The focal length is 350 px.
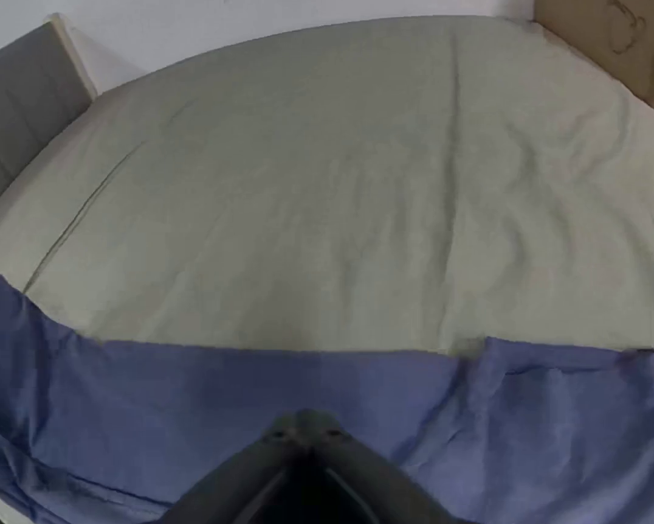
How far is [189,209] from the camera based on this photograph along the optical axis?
35.5 centimetres

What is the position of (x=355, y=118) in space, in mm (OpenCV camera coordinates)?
(38, -182, 418)

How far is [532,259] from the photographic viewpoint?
0.241m

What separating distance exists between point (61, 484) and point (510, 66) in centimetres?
79.4

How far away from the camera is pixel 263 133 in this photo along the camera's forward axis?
1.430 feet

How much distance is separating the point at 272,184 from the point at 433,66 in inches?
14.95

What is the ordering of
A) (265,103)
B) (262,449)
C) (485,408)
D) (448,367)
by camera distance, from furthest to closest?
(265,103)
(448,367)
(485,408)
(262,449)

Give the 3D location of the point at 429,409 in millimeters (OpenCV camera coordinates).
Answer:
(58, 81, 177)

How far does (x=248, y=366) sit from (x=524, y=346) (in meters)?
0.178

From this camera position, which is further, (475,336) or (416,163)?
(416,163)

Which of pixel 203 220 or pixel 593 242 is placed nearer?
pixel 593 242

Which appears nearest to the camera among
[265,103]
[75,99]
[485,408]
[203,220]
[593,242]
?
[485,408]

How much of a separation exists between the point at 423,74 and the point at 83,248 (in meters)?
0.555

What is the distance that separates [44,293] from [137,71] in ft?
3.324

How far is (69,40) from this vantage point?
32.37 inches

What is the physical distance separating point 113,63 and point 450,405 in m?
1.361

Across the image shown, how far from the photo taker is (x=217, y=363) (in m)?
0.226

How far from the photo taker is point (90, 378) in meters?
0.226

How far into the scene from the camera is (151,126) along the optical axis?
560 mm

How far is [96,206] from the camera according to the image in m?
0.414

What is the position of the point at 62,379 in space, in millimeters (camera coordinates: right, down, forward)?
(-223, 99, 225)

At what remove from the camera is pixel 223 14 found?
2.760 feet

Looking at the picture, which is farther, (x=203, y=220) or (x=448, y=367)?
(x=203, y=220)
